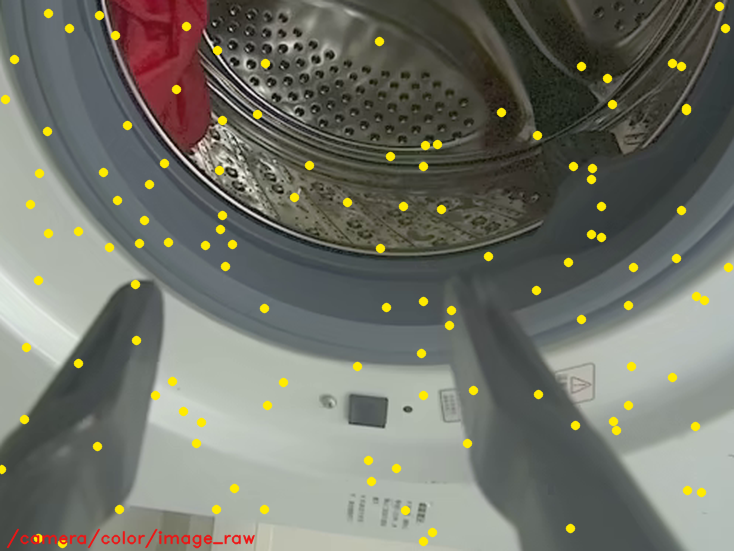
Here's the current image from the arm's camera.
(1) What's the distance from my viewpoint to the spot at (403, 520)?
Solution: 45.1 cm
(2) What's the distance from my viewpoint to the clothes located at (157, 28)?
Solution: 45.8 cm
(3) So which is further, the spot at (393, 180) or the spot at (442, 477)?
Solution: the spot at (393, 180)
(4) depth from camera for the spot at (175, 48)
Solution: 46.1 cm
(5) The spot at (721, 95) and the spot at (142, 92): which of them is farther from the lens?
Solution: the spot at (142, 92)
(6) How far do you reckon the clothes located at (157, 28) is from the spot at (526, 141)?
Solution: 40.3 cm
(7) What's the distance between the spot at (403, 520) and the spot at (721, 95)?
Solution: 29.2 cm
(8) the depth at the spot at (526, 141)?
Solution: 73.4 cm
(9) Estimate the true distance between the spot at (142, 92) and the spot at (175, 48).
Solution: 3.6 cm
